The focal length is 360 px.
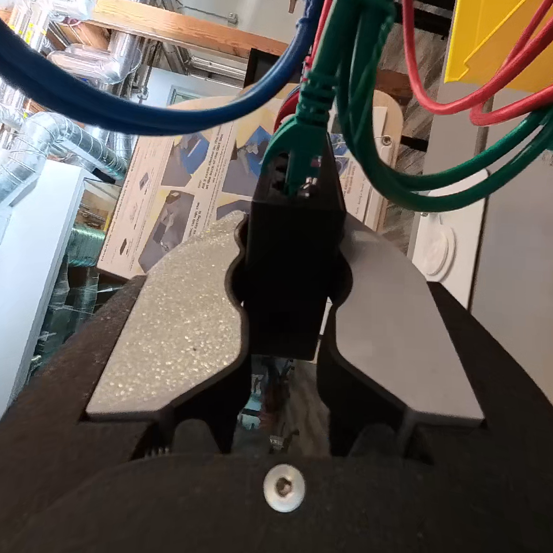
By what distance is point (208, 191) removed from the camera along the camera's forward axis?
472 millimetres

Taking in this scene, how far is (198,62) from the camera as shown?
4428 millimetres

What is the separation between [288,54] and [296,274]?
0.077 m

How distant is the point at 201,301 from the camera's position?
8.8cm

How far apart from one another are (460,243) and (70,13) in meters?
3.224

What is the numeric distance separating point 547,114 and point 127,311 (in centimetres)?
14.1

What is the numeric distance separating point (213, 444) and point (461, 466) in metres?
0.039

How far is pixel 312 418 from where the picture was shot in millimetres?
4105

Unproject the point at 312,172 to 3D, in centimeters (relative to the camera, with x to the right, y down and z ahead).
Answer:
(1.0, -3.0, 9.6)

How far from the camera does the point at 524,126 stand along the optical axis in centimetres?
11.4

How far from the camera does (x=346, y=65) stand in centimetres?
7.7

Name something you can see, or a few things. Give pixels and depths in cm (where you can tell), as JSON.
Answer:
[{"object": "red cord", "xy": [524, 107]}, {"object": "green cord", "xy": [306, 130]}, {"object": "black switch", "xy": [290, 282], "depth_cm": 9.9}, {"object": "blue cord", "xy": [58, 85]}]

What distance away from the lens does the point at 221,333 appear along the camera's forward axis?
0.080 metres

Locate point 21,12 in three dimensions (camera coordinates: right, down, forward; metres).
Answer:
(-1.860, -1.945, 2.472)

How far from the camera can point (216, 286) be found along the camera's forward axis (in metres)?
0.092
